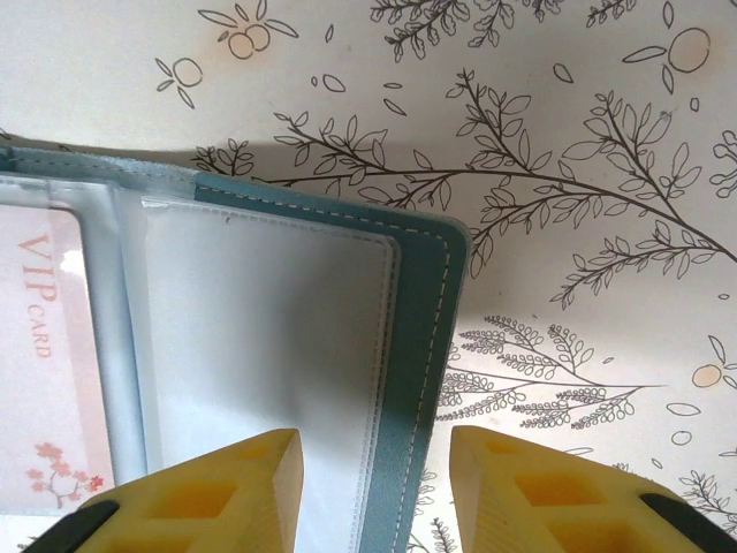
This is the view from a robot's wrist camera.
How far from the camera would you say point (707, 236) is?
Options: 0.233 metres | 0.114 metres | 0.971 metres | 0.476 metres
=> 0.114 metres
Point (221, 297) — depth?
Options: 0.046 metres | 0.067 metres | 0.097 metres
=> 0.097 metres
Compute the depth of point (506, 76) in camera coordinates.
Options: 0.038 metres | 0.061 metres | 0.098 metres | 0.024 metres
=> 0.098 metres
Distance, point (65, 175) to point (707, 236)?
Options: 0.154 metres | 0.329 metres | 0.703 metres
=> 0.154 metres
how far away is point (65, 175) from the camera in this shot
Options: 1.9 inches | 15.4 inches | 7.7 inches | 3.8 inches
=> 3.8 inches
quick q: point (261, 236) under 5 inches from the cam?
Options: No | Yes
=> Yes
